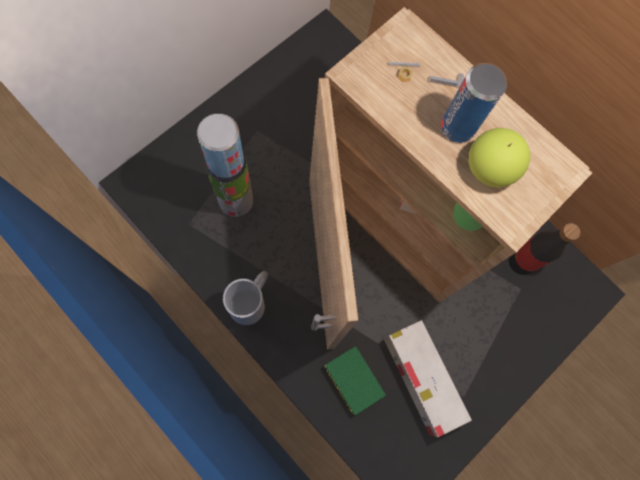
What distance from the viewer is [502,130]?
0.789 metres

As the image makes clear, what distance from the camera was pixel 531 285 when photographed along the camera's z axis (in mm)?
1250

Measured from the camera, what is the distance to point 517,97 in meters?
1.447

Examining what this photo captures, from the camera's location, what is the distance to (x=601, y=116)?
127.5cm

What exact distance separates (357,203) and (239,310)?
0.340m

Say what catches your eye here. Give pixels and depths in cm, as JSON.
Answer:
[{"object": "box", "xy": [427, 379], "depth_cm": 111.8}, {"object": "sponge", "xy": [354, 381], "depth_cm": 114.6}]

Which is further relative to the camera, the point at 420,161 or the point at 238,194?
the point at 238,194

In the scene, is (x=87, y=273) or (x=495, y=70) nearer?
(x=495, y=70)

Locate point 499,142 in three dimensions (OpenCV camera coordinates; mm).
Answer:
(239, -130, 777)

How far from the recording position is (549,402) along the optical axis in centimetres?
211.9

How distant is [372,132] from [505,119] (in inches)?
9.07

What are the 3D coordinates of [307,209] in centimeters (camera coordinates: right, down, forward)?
(-2.7, -6.6, 126.9)

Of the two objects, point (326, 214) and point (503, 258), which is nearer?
point (503, 258)

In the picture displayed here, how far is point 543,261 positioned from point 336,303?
474mm

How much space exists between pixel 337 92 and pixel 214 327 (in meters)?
1.381

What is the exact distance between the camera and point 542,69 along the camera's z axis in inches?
51.80

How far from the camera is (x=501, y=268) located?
1.257m

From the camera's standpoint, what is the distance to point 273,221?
125.8 centimetres
